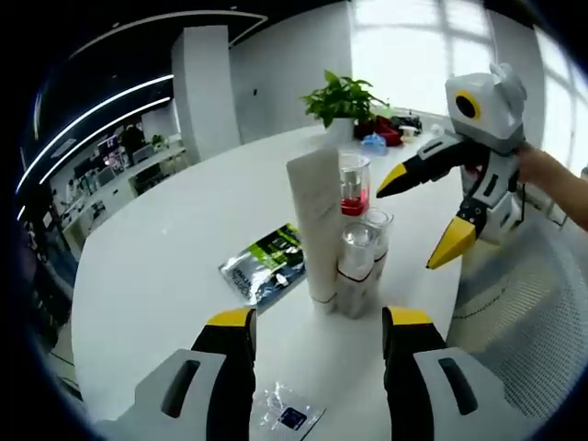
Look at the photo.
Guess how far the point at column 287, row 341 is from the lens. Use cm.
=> 19.7 centimetres
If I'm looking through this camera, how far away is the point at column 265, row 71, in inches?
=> 83.0 inches
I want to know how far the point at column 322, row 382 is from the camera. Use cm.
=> 15.4 centimetres
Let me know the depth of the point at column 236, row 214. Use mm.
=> 423 millimetres
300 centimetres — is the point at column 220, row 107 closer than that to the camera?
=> yep
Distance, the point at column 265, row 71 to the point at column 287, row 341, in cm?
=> 313.3 centimetres
